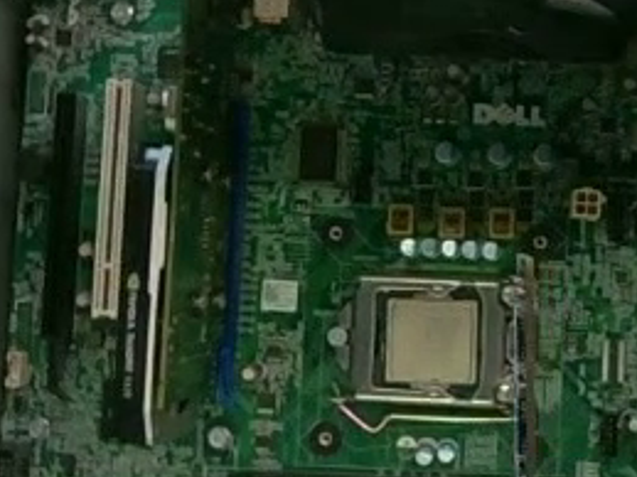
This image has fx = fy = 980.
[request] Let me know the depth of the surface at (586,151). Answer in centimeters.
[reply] 35 cm
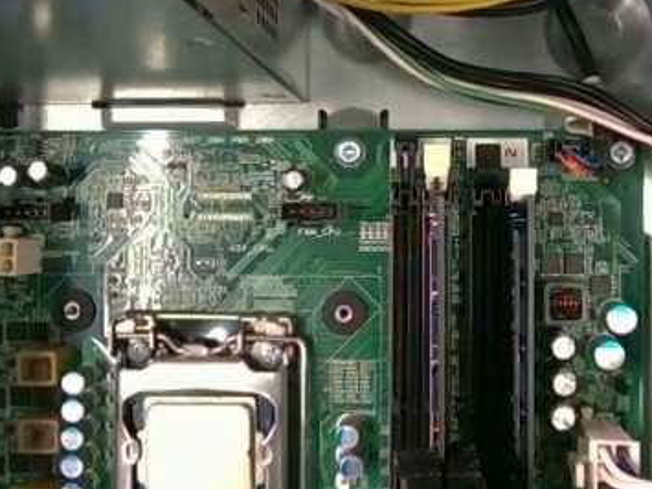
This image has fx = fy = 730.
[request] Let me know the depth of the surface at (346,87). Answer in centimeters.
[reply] 20 cm
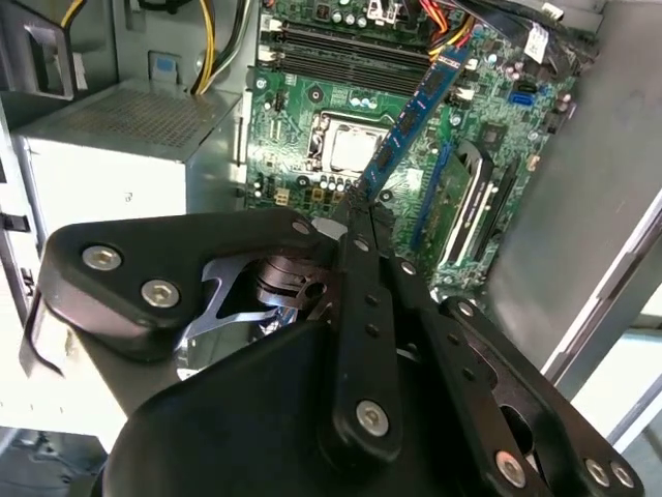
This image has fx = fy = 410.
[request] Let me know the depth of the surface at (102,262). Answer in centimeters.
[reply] 7 cm
